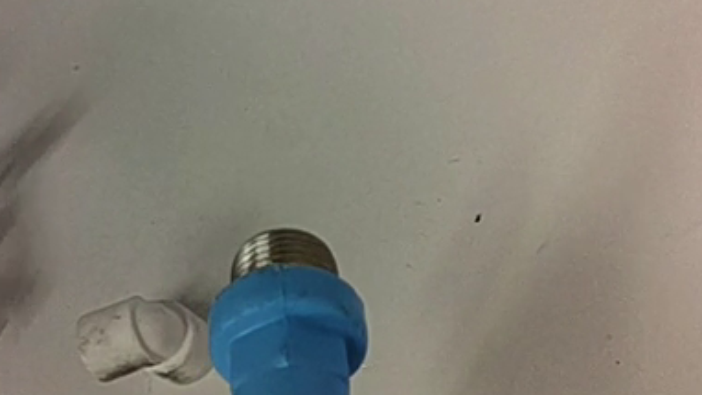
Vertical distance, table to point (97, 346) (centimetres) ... 4
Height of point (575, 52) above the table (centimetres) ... 0
